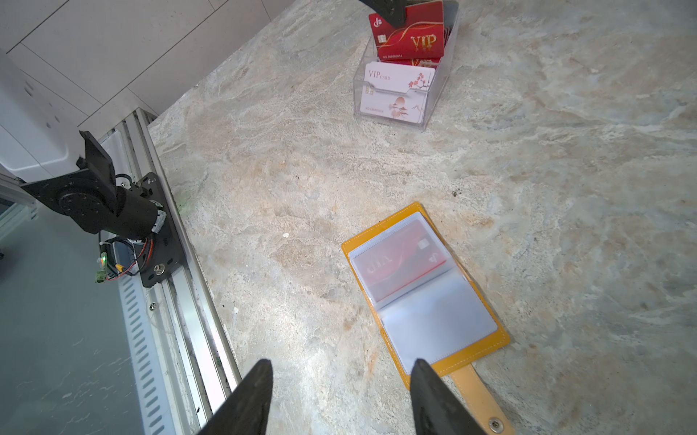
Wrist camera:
Is the width of the card holder at (462, 357) small enough for fingers that open to 30 centimetres?
Options: Yes | No
Answer:
Yes
how far and which way, in camera directions (left/right, up/down, forward/back), is the card holder at (462, 357) from the red card at (411, 37)?
Options: 2.8 centimetres to the left, 33.1 centimetres down, 6.6 centimetres back | 2.8 centimetres to the right, 33.1 centimetres up, 6.6 centimetres back | 2.8 centimetres to the right, 33.1 centimetres down, 6.6 centimetres back | 2.8 centimetres to the left, 33.1 centimetres up, 6.6 centimetres back
Answer:
2.8 centimetres to the right, 33.1 centimetres down, 6.6 centimetres back
Given the card holder at (462, 357), is the credit cards down or up from it in the picture?
Options: up | down
Answer:
up
